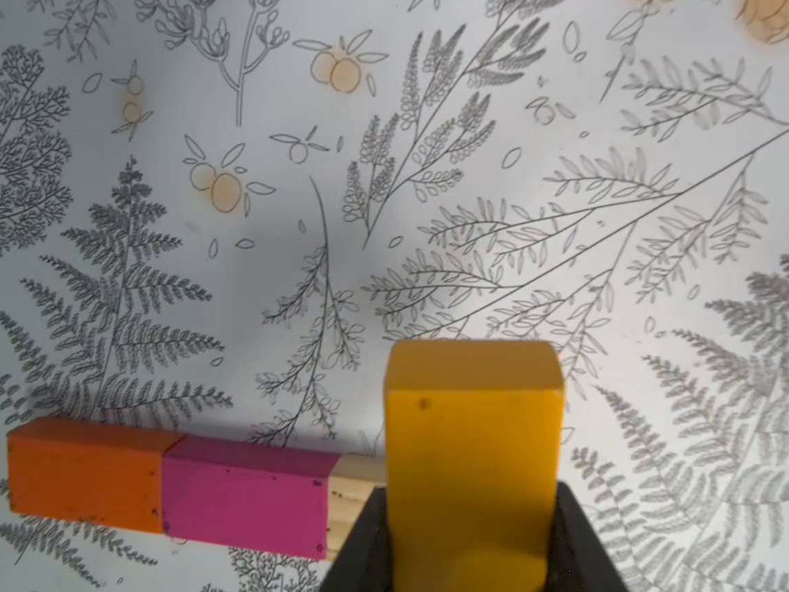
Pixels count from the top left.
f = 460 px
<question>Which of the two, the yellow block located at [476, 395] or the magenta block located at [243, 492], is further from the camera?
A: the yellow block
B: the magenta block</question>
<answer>B</answer>
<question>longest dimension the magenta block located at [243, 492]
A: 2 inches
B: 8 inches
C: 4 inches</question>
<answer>A</answer>
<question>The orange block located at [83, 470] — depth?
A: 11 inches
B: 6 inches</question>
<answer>B</answer>
